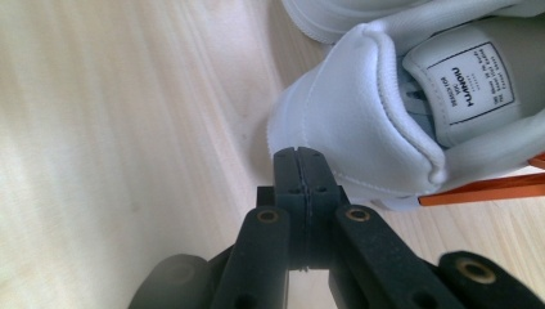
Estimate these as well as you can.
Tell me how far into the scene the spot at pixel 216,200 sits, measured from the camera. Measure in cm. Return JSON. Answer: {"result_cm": 19.2}
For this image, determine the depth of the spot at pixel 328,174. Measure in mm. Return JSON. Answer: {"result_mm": 90}
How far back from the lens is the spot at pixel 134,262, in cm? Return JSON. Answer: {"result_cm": 17.8}
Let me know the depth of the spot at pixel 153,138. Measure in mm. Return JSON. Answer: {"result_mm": 188}
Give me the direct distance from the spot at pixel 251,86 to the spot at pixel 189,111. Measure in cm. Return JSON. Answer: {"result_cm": 4.7}
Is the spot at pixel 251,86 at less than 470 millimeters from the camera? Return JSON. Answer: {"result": true}
